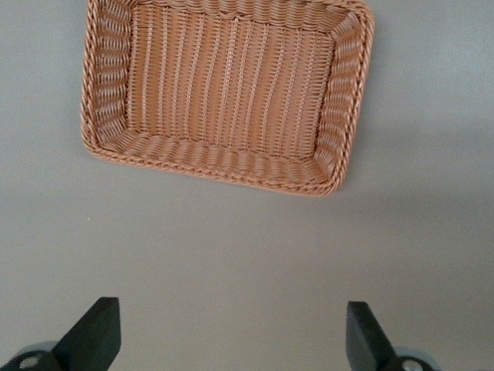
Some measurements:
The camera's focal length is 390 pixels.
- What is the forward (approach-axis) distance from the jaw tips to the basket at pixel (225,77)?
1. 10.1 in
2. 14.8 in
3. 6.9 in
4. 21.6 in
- 2
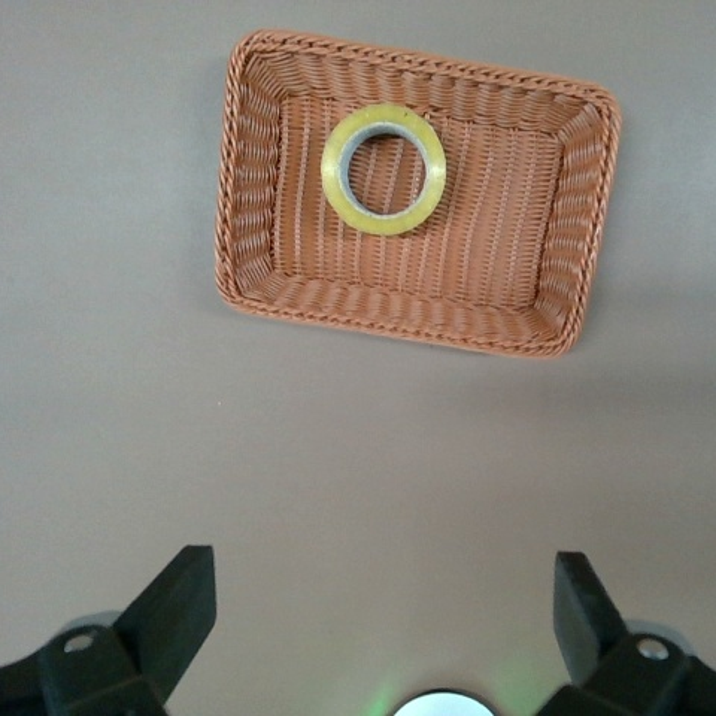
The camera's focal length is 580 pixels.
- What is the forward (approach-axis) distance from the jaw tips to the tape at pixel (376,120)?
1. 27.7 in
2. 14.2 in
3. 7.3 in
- 2
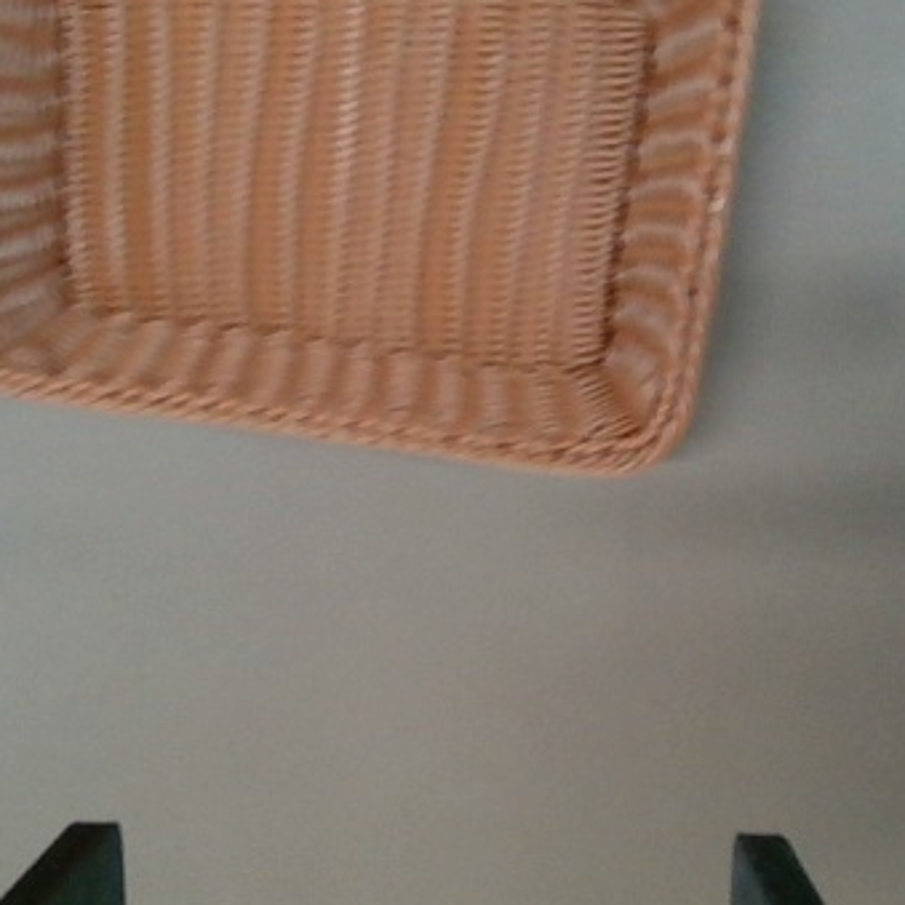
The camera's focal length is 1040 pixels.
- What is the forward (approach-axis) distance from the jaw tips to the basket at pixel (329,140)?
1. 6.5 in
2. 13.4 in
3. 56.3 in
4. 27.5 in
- 2
